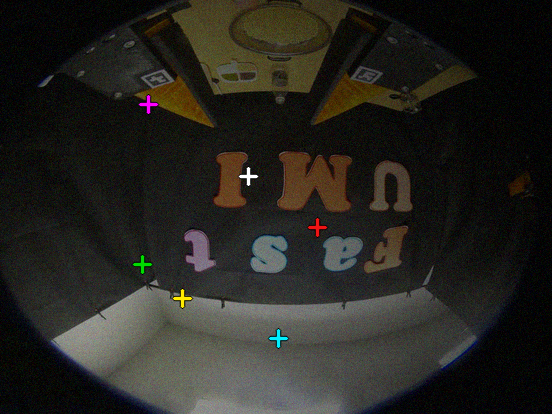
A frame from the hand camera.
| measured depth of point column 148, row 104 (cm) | 63.9 |
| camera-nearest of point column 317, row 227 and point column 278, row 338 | point column 317, row 227 |
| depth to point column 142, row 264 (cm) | 86.6 |
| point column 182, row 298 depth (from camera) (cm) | 138.7 |
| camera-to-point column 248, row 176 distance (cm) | 83.3 |
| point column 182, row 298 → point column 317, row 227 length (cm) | 149.2 |
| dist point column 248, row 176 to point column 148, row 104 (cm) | 72.1 |
